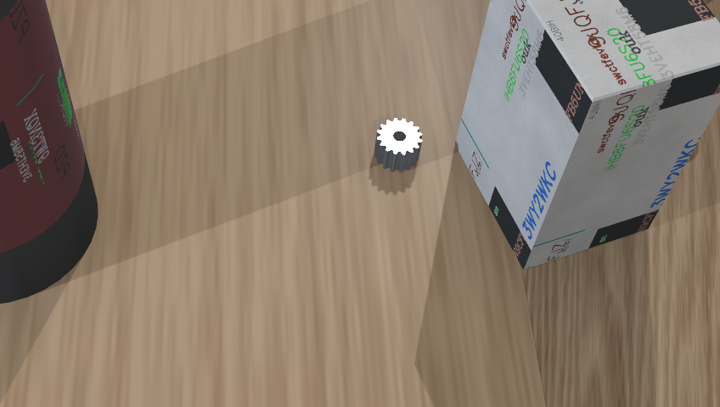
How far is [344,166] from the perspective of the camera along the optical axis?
497mm

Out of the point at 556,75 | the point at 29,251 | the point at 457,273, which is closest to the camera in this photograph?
the point at 556,75

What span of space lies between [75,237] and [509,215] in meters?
0.193

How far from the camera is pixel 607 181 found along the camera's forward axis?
1.408 ft

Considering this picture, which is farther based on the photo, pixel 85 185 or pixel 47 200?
pixel 85 185

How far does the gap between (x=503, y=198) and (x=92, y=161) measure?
19.4cm

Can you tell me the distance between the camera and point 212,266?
46.2 cm

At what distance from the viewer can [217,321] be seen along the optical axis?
44.7 centimetres

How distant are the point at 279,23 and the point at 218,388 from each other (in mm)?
209

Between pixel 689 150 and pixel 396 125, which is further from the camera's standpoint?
pixel 396 125

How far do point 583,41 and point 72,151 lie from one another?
0.206 meters

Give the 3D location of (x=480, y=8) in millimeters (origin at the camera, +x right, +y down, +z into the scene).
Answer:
(66, -106, 562)

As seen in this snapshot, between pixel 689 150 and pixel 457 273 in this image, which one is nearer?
pixel 689 150

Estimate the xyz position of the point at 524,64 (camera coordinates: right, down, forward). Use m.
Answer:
(0.066, -0.056, 0.412)

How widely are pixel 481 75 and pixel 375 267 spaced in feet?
0.322

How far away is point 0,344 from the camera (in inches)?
17.10

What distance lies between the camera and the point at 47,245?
0.429 metres

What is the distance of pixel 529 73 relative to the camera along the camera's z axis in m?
0.410

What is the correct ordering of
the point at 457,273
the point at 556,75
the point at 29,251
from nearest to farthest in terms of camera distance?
the point at 556,75, the point at 29,251, the point at 457,273

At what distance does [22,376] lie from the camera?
1.402 feet

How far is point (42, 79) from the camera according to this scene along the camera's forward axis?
36.8 cm

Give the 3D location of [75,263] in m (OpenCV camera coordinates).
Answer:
(-0.126, 0.027, 0.457)

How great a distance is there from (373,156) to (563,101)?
0.133 meters
